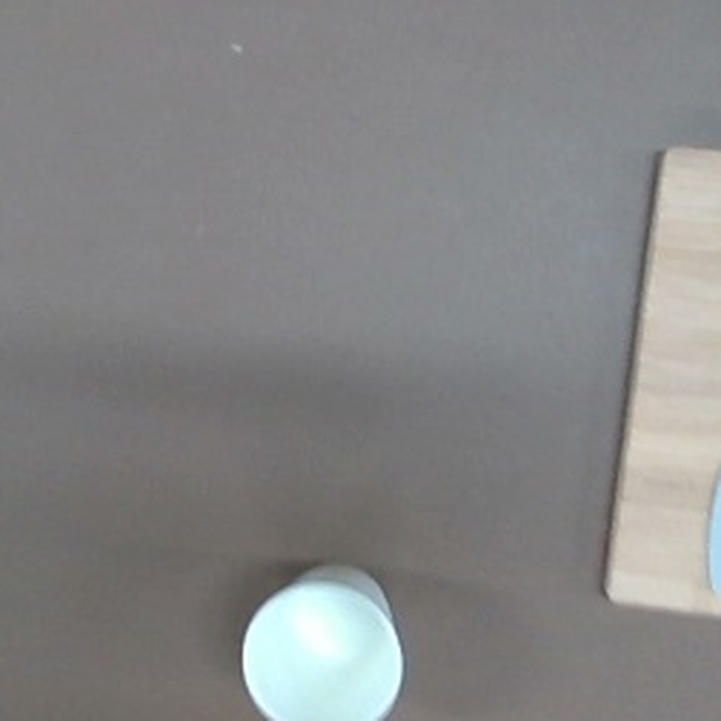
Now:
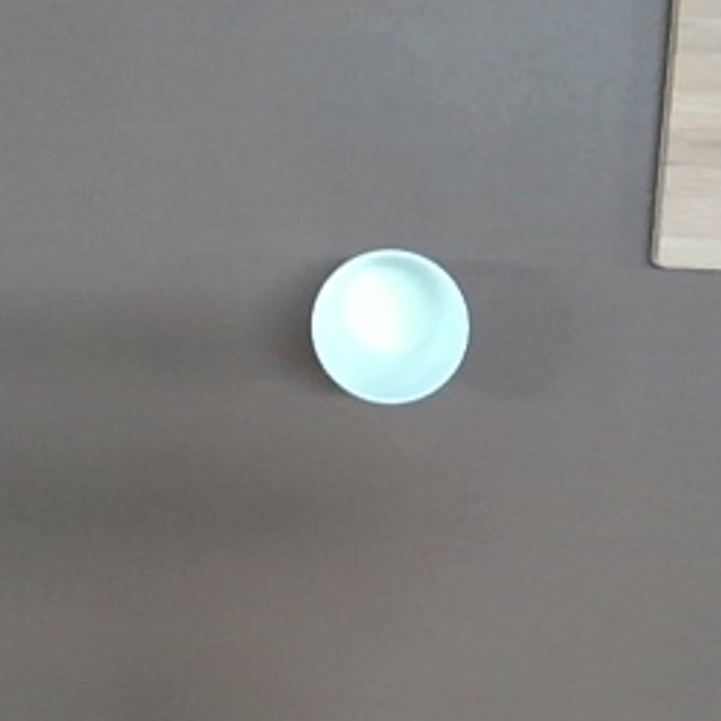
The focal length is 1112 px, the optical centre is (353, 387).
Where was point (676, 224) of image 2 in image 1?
[630, 560]
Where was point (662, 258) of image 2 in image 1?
[614, 592]
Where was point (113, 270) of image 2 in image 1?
[60, 554]
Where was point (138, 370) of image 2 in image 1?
[77, 656]
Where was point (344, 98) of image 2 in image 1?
[303, 407]
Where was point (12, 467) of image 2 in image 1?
out of view
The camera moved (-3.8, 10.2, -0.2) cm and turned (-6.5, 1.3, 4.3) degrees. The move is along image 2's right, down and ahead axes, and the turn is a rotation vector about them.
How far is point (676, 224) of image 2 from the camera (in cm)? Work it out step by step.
Match in image 1: (630, 560)
Lens distortion: small
Corrected for the turn = (630, 560) rotated by (6.5, -1.3, -4.3) degrees = (608, 412)
Parallax in y = 412 - 224 = 188 px
Pixels from centre = 412 - 387 = 25 px
Depth = (focal length × move down - pixels from centre × move ahead) / parallax = (1112 × 10.2 - 25 × (-0.2)) / 188 = (11342.4 - (-5)) / 188 = 11347.4 / 188 = 60.4 cm
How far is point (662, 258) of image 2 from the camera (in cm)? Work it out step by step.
Match in image 1: (614, 592)
Lens distortion: small
Corrected for the turn = (614, 592) rotated by (6.5, -1.3, -4.3) degrees = (594, 444)
Parallax in y = 444 - 258 = 186 px
Pixels from centre = 444 - 387 = 57 px
Depth = (focal length × move down - pixels from centre × move ahead) / parallax = (1112 × 10.2 - 57 × (-0.2)) / 186 = (11342.4 - (-11.4)) / 186 = 11353.8 / 186 = 61.0 cm
